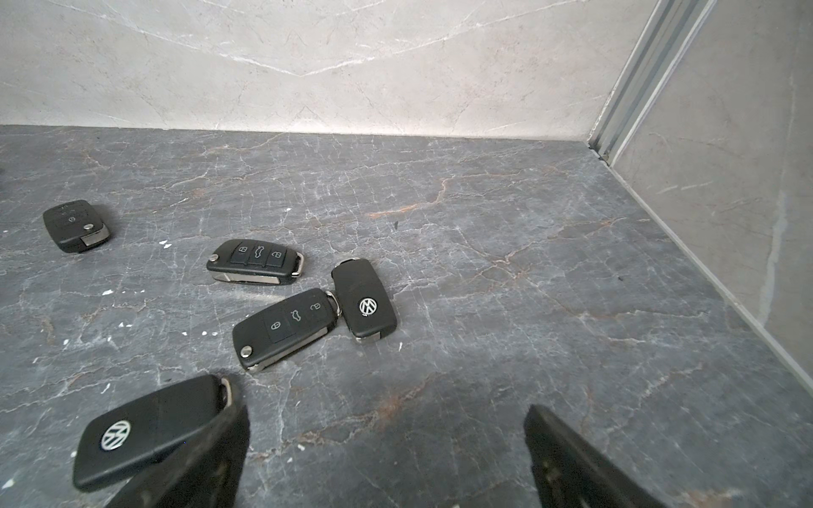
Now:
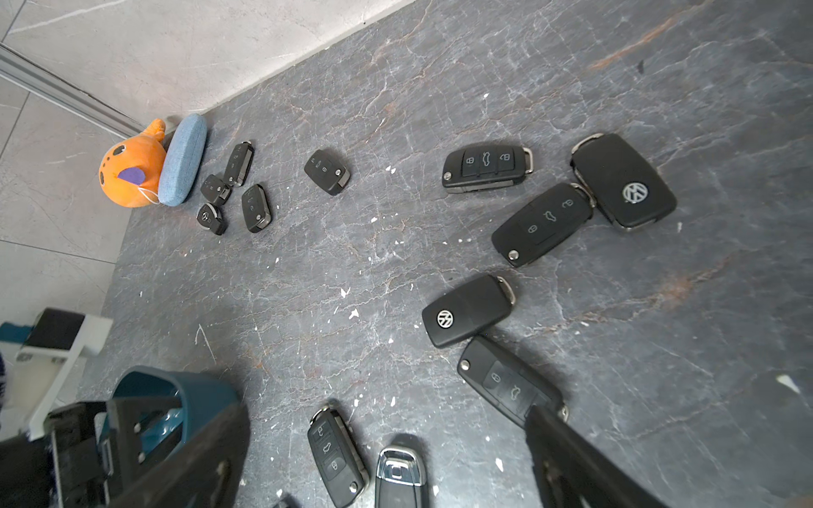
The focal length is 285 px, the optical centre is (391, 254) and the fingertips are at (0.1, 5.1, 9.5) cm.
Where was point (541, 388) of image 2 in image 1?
out of view
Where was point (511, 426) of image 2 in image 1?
out of view
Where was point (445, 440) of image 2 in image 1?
out of view
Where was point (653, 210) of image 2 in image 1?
[378, 324]
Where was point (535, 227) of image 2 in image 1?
[278, 324]
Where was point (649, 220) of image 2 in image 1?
[374, 333]
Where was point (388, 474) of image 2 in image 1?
out of view
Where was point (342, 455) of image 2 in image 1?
out of view
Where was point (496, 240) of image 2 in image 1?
[236, 334]
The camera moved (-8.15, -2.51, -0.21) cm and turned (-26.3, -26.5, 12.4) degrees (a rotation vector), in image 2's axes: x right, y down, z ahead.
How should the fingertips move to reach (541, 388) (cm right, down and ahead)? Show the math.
Match in image 1: out of view, so can't triangulate
Depth: about 17.8 cm
Right of the camera: about 9.4 cm
Down from the camera: about 7.8 cm
Offset = (right, down, depth) - fingertips = (9.4, 7.8, 17.8) - (0.1, 5.1, 9.5) = (9.3, 2.7, 8.3) cm
Is that point where the fingertips would close? no
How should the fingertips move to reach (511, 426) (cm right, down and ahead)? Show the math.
Match in image 1: out of view, so can't triangulate
Depth: about 19.3 cm
Right of the camera: about 8.2 cm
Down from the camera: about 10.9 cm
Offset = (right, down, depth) - fingertips = (8.2, 10.9, 19.3) - (0.1, 5.1, 9.5) = (8.1, 5.8, 9.8) cm
Is that point where the fingertips would close? no
